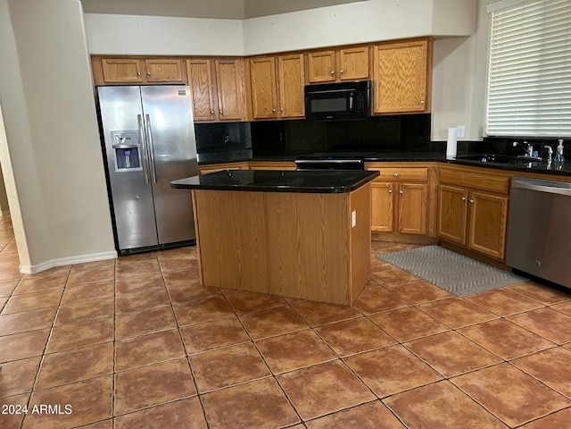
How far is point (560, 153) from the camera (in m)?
3.361
